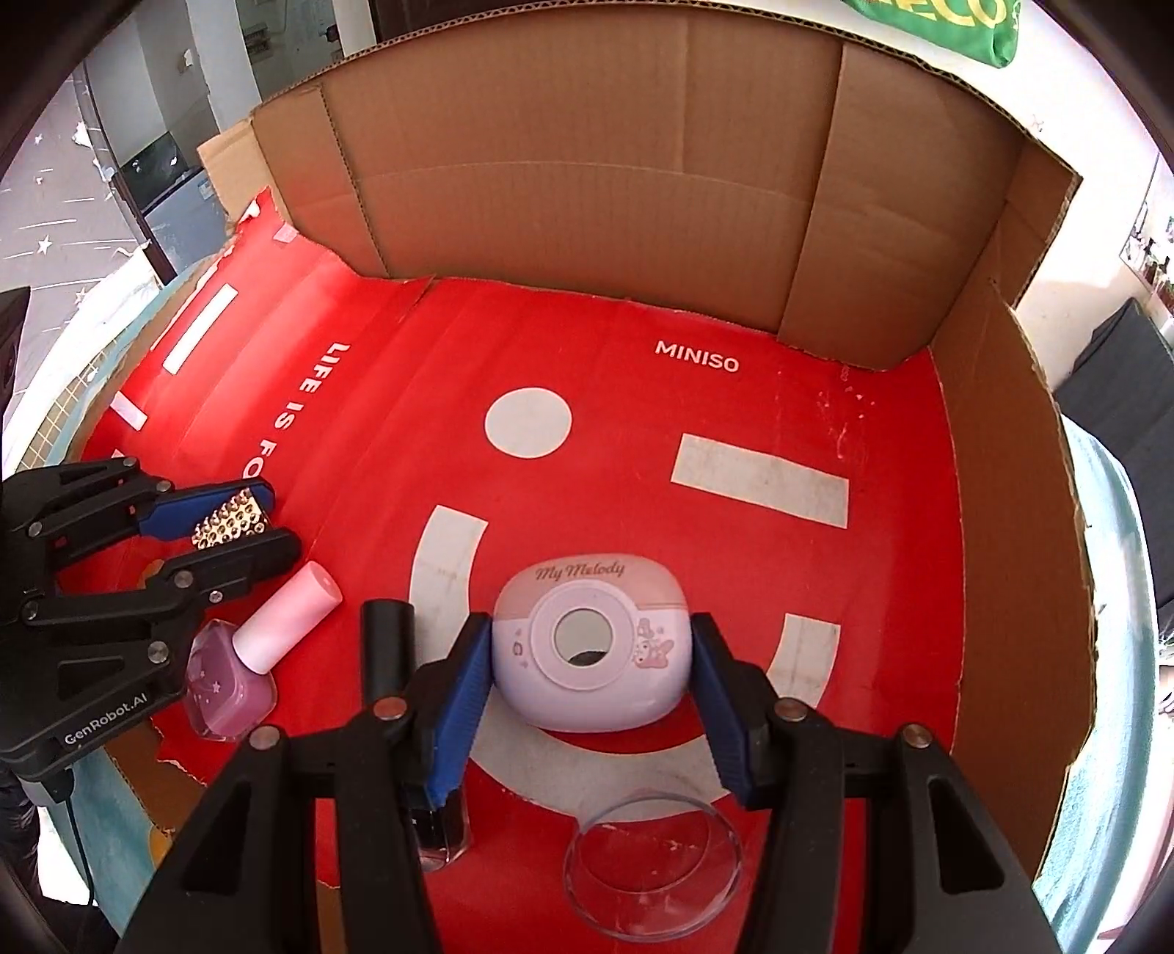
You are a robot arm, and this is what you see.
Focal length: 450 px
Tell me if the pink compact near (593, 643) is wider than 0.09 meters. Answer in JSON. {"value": false}
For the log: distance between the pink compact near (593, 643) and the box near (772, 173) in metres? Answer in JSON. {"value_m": 0.159}
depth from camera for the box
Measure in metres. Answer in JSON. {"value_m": 0.113}
